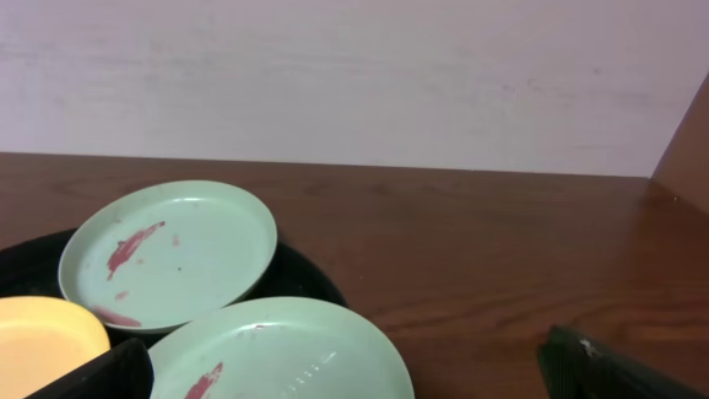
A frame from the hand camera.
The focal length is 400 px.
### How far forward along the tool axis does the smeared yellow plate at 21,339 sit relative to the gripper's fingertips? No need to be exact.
about 6 inches

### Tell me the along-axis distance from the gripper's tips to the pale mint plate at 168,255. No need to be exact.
about 10 inches

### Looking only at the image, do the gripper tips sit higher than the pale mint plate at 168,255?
no

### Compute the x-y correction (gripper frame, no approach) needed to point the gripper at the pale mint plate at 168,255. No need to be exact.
6 inches left, 4 inches down

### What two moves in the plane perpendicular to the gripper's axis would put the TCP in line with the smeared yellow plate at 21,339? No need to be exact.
9 inches left, 5 inches down

